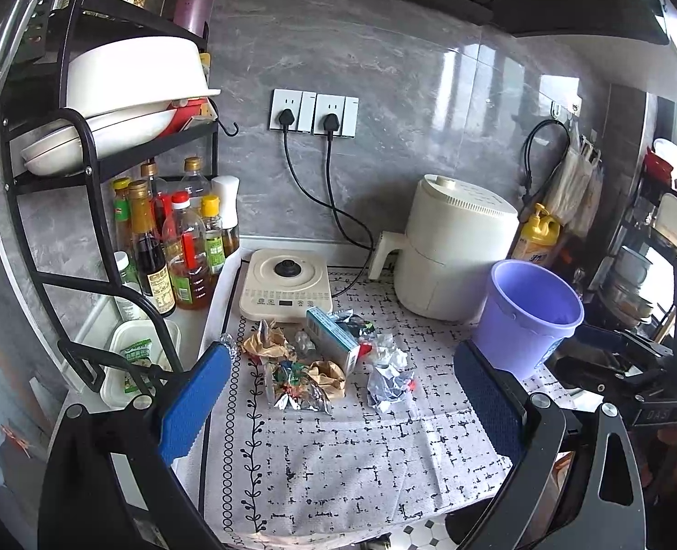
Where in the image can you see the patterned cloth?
(341,466)

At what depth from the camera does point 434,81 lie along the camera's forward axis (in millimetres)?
476

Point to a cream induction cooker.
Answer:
[284, 285]

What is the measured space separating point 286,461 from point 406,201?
1.904 feet

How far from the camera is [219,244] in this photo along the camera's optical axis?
51.7cm

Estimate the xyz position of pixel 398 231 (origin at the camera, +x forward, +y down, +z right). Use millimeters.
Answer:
(679, -107, 147)

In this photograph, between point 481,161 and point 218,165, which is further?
point 481,161

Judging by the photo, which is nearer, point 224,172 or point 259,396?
point 259,396

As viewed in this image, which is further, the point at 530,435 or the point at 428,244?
the point at 428,244

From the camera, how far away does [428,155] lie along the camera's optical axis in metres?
0.576

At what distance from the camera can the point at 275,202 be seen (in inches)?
23.69

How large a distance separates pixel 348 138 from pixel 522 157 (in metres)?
0.476

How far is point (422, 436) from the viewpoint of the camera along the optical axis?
33.6 centimetres

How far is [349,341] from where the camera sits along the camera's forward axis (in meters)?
0.398

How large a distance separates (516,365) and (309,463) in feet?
1.178

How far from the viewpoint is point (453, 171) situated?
0.605 meters

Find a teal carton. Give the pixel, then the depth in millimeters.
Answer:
[332, 343], 406 millimeters

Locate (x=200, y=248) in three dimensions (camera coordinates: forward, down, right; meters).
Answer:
(0.442, -0.044, -0.237)

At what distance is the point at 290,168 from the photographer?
0.546m

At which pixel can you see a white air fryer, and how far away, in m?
[456, 246], 0.455 m

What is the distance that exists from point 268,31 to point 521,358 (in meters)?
0.752

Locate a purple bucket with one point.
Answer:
[529,313]
